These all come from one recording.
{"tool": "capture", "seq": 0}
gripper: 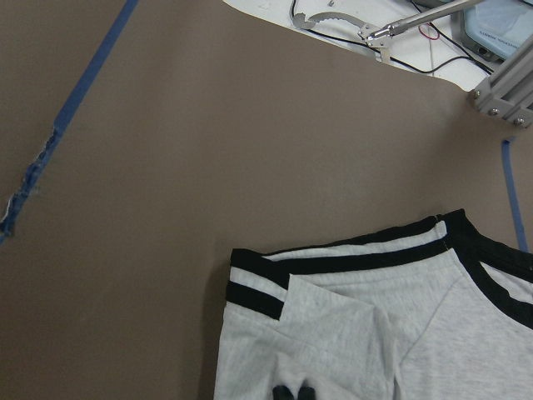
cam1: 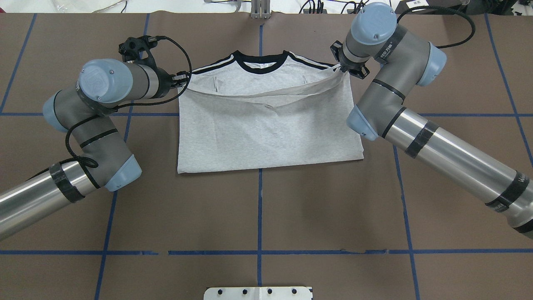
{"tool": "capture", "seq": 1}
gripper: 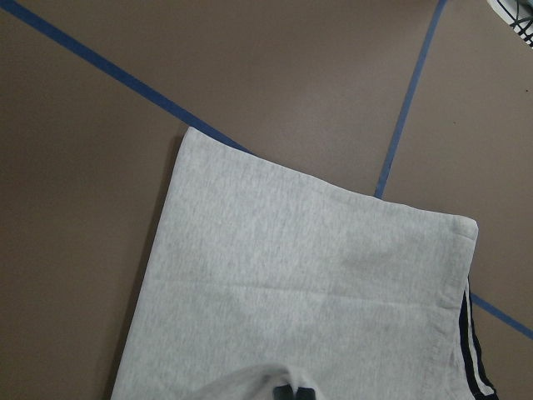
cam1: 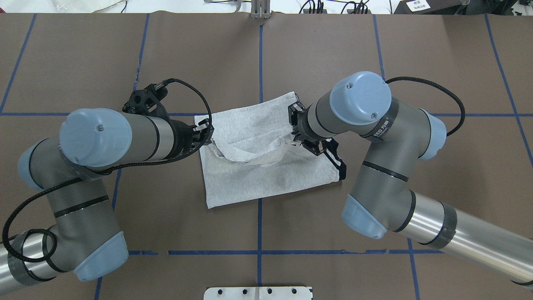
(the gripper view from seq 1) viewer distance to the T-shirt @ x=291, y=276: 347 mm
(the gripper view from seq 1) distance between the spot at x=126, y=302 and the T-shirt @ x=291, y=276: 140 mm
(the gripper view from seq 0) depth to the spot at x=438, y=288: 310 mm
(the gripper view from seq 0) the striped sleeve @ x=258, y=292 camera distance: 264 mm
